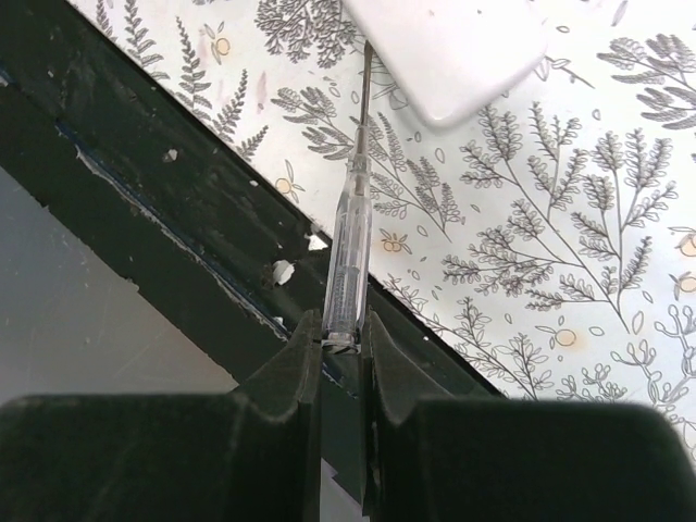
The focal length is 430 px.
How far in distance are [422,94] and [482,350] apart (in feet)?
0.425

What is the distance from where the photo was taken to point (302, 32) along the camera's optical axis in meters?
0.195

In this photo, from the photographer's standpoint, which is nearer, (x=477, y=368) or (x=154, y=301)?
(x=477, y=368)

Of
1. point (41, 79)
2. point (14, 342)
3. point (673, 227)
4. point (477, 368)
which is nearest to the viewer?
point (673, 227)

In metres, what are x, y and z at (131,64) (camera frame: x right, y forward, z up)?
(-0.118, 0.229, 0.109)

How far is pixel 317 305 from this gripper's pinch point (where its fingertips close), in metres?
0.098

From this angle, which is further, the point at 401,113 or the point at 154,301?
the point at 154,301

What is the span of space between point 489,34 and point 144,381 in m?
0.305

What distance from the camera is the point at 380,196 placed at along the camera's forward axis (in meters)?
0.210

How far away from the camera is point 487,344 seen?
21.9 cm

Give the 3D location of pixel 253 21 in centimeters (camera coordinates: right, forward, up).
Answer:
(-4.4, 19.9, 11.5)

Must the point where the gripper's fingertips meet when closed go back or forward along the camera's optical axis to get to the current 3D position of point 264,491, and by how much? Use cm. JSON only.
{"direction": "back", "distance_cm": 9.5}

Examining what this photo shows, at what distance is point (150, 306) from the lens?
28.2 cm

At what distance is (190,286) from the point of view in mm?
264

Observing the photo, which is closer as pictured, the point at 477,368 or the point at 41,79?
the point at 477,368

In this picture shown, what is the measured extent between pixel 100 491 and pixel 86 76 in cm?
27.7

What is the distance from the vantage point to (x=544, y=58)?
6.71 inches

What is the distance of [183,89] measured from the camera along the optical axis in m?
0.222

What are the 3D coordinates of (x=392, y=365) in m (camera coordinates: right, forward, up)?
(0.010, 0.094, -0.022)

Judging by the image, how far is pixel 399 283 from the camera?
0.223 meters

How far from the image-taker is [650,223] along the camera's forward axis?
0.179 meters

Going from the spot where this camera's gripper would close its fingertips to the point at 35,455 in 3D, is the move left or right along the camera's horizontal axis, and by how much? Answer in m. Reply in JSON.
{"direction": "left", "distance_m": 0.022}

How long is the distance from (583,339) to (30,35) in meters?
0.341

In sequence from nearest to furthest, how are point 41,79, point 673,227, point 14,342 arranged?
point 673,227 < point 41,79 < point 14,342

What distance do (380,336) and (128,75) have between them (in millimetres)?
214

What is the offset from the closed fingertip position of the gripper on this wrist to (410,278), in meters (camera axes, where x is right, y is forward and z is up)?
(0.033, 0.071, 0.012)

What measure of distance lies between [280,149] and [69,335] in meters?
0.231
